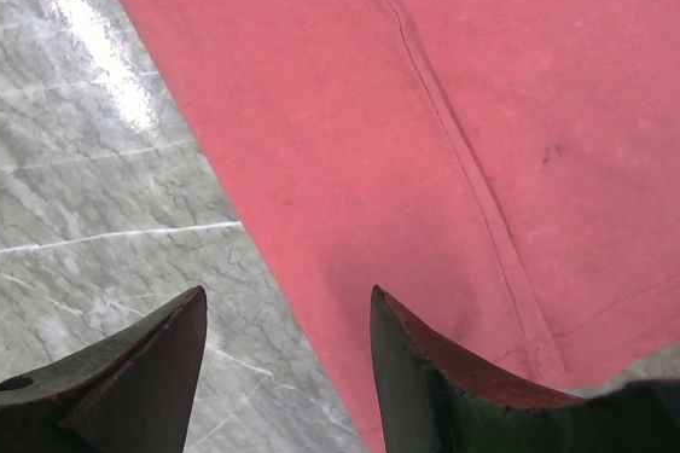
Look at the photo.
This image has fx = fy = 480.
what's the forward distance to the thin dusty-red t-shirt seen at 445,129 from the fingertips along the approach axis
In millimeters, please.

96 millimeters in the pointing direction.

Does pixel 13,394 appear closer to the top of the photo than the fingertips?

No.

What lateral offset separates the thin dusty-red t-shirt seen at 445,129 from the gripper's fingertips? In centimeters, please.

6.9 centimeters right, roughly.

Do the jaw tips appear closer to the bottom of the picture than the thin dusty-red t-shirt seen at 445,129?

Yes.

